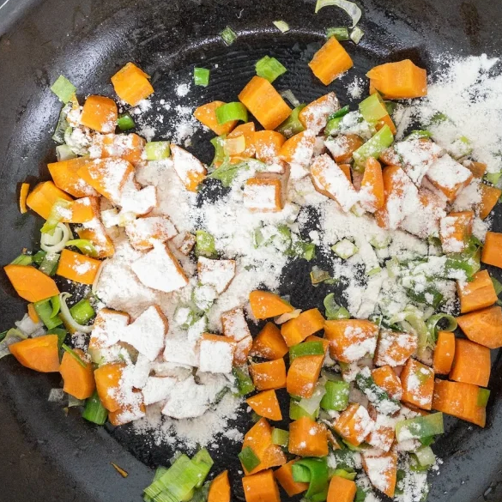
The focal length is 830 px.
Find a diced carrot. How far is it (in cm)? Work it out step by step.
Pixel: (399, 80)
Endpoints: (367, 75), (426, 83)
Span in pixels = sqrt((426 - 367)**2 + (83 - 75)**2) = 60 px
True span ~ 2.3 cm
Depth = focal length * true span / span in pixels = 830 * 2.3 / 60 = 31.8 cm
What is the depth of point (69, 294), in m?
0.328
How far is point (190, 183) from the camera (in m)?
0.325
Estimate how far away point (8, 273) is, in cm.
32.2
